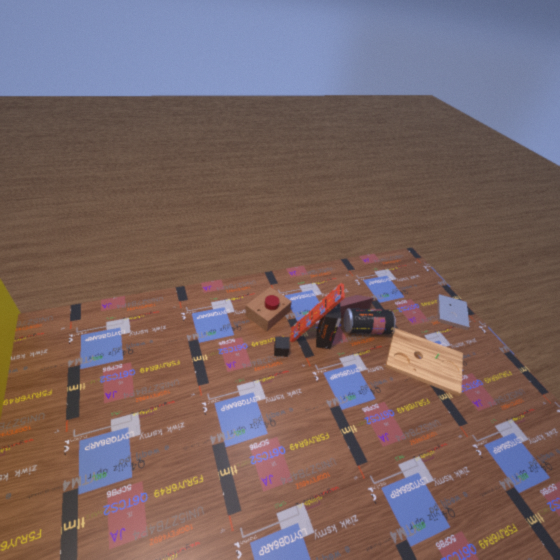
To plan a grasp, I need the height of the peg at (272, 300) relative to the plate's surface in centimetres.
~1.8 cm.
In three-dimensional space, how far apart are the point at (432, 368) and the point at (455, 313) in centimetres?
~23.1 cm.
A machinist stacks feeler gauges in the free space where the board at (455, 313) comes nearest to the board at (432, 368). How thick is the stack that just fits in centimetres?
~9.5 cm.
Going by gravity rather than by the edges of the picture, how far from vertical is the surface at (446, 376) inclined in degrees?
~84 deg.
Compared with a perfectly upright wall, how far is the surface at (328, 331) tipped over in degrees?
~0 deg.
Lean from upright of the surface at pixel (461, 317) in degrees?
~89 deg.
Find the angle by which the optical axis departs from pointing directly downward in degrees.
~47 deg.
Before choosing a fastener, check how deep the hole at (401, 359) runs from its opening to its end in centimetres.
~1.0 cm.
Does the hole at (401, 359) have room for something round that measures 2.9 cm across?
Yes.
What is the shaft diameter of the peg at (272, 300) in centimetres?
~3.9 cm.
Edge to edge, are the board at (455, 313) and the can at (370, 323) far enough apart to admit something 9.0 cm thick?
Yes.
